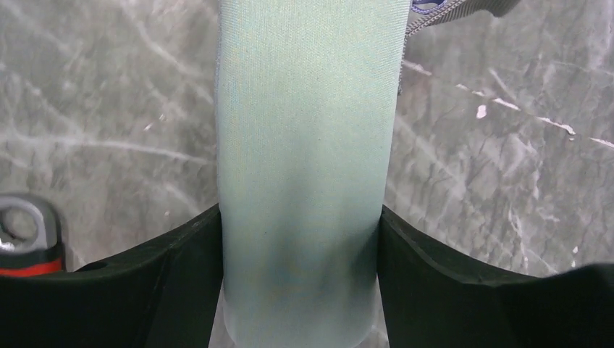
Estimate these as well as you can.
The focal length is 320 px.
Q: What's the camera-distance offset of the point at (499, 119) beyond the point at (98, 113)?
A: about 0.027 m
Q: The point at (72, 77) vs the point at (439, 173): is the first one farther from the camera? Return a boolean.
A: false
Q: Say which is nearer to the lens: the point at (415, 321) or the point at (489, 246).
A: the point at (415, 321)
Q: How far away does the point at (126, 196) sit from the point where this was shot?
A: about 0.161 m
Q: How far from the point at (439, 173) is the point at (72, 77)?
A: about 0.194 m
